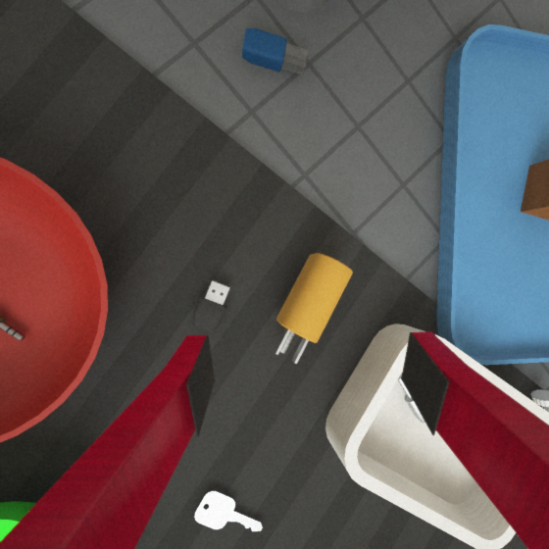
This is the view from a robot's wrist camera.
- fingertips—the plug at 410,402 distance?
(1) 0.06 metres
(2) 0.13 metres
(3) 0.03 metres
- 2
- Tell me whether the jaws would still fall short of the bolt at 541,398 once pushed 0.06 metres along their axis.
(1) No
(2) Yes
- 2
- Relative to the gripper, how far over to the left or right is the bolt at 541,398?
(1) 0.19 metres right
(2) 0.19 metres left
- 1
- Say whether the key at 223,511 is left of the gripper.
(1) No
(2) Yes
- 2
